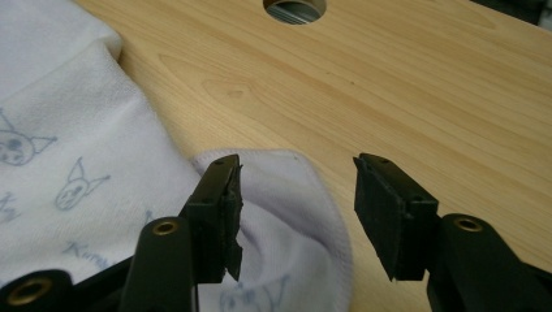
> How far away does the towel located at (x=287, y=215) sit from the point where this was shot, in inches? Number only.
5.5
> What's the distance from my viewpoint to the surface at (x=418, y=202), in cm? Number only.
6.8
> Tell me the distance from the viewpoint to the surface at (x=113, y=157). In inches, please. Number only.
6.1
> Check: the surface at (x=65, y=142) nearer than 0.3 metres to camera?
yes
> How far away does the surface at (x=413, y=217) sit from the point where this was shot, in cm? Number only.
6.9
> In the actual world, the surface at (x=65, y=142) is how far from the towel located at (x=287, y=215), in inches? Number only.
5.2
